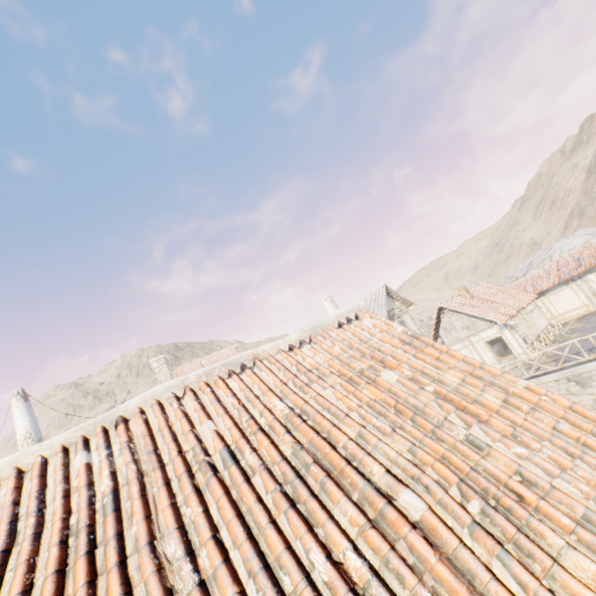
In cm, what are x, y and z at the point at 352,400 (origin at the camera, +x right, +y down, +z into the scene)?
(59, 112, 349)

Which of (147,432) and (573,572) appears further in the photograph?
(147,432)

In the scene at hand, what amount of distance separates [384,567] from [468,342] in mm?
23964

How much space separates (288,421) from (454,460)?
5.10 feet

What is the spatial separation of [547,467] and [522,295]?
87.9ft

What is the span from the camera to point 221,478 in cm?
280

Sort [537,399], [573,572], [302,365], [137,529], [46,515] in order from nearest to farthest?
[573,572] → [137,529] → [46,515] → [537,399] → [302,365]

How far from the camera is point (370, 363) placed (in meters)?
4.04

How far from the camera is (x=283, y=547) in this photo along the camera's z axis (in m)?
2.23

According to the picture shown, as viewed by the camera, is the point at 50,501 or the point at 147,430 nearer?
the point at 50,501

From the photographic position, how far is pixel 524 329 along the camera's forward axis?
2134 centimetres

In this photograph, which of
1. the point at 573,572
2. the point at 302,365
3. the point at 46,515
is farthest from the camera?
the point at 302,365

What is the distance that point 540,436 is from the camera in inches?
115

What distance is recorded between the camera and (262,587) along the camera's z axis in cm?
205

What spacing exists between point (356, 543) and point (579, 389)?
1930cm

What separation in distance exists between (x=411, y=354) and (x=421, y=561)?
93.5 inches

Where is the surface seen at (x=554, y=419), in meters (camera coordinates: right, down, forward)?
(2.39, 1.14, 3.00)

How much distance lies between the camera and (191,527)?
2485 mm

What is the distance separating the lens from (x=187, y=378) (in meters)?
3.98

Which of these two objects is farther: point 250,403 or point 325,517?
point 250,403

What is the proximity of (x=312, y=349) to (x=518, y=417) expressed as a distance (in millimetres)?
2406

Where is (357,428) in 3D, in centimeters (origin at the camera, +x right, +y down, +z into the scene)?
(58, 128, 313)

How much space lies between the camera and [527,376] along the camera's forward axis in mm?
17540
